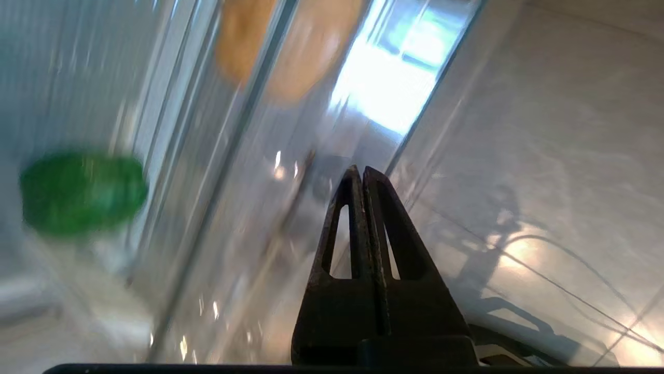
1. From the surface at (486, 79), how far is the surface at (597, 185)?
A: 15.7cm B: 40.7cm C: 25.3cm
B
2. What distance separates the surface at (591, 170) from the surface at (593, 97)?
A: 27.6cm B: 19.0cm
B
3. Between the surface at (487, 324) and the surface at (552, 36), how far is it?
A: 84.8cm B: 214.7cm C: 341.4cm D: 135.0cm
A
